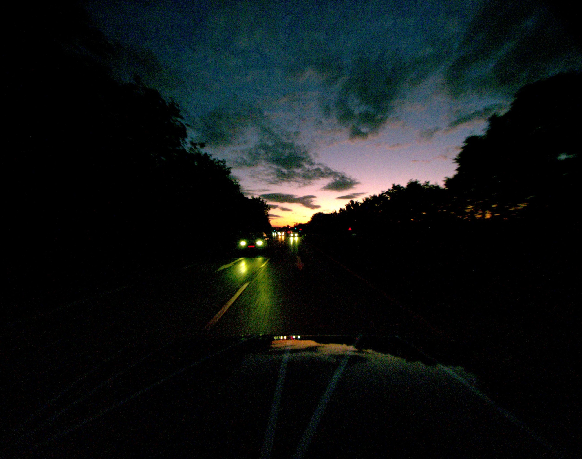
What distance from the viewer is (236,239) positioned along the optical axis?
131ft

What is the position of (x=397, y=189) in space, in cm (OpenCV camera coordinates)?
(1756, -705, 3408)

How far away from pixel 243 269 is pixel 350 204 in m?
54.6

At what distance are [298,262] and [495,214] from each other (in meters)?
20.1

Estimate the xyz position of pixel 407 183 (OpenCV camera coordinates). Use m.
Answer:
(18.07, -7.48, 31.91)

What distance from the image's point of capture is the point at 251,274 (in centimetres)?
835

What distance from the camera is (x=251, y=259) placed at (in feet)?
42.0

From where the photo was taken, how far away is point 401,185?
34.2 metres

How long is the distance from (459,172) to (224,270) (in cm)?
2435

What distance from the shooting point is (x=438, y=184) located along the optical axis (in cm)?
2407

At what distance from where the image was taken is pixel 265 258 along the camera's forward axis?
13332 millimetres

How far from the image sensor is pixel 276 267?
9766 mm

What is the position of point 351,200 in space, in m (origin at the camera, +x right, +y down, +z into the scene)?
(17.47, -9.08, 59.67)

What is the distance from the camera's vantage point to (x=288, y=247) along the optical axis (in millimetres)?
20905

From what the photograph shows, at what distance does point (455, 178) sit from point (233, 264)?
72.5 feet

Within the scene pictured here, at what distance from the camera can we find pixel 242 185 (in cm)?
3780
